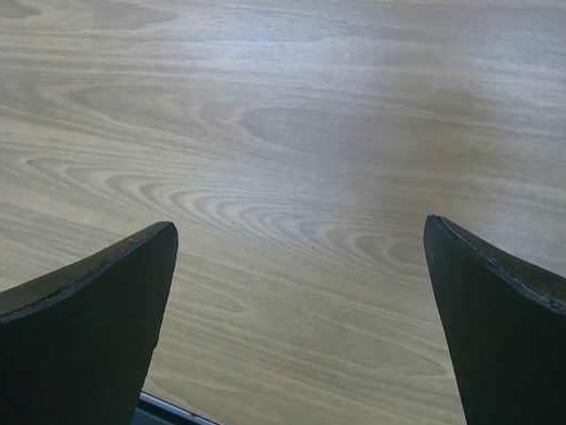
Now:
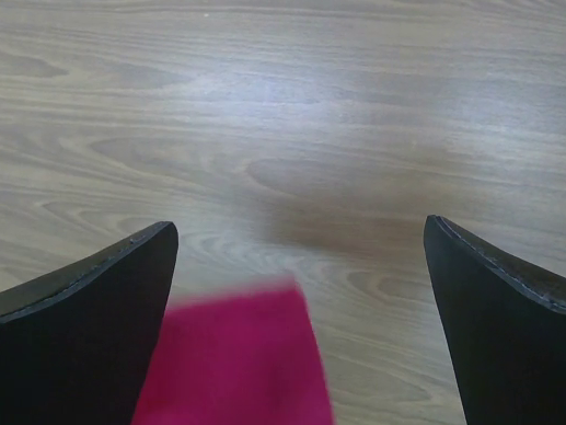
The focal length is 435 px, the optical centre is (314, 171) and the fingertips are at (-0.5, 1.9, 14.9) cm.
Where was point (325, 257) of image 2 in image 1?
[330, 219]
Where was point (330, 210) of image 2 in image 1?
[335, 166]
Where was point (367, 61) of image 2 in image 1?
out of view
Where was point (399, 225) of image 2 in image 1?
[414, 183]
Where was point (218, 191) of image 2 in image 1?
[211, 144]
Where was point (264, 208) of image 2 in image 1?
[261, 164]
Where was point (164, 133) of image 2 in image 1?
[150, 79]
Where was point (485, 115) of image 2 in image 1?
[522, 52]
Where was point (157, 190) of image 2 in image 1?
[144, 144]
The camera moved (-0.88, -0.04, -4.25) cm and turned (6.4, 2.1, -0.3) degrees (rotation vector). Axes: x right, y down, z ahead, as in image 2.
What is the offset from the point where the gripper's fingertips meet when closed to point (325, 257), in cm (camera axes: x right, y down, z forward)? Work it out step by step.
Same point in image 1: (330, 219)
Lens distortion: small
Corrected for the turn = (330, 219) rotated by (-6.4, -2.1, 0.3) degrees = (314, 269)
Disparity in y = 269 - 257 = 12 px
Pixels from centre = 269 - 171 = 98 px
Depth = (focal length * move down - pixels from centre * move ahead) / disparity = (435 * (-0.04) - 98 * (-4.25)) / 12 = (-17.4 - (-416.5)) / 12 = 399.1 / 12 = 33.3 cm
Right of the camera = (x - centre x) * depth / focal length = (325 - 314) * 33.3 / 435 = 0.8 cm
Down from the camera = (y - centre y) * depth / focal length = (257 - 171) * 33.3 / 435 = 6.6 cm
From the fingertips = (right, down, depth) - fingertips = (0.8, 6.6, 33.3) - (-0.5, 1.9, 14.9) = (1.3, 4.7, 18.4) cm
Would closing now pinch that exact spot? no
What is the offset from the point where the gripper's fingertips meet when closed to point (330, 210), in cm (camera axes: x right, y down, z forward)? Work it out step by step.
Same point in image 1: (335, 166)
Lens distortion: small
Corrected for the turn = (335, 166) rotated by (-6.4, -2.1, 0.3) degrees = (319, 215)
Disparity in x = 319 - 330 = -11 px
Pixels from centre = 319 - 314 = 5 px
Depth = (focal length * move right - pixels from centre * move ahead) / disparity = (435 * (-0.88) - 5 * (-4.25)) / (-11) = (-382.8 - (-21.25)) / (-11) = -361.55 / (-11) = 32.9 cm
Right of the camera = (x - centre x) * depth / focal length = (330 - 314) * 32.9 / 435 = 1.2 cm
Down from the camera = (y - centre y) * depth / focal length = (210 - 171) * 32.9 / 435 = 2.9 cm
From the fingertips = (right, down, depth) - fingertips = (1.2, 2.9, 32.9) - (-0.5, 1.9, 14.9) = (1.7, 1.0, 18.0) cm
Would closing now pinch that exact spot? no
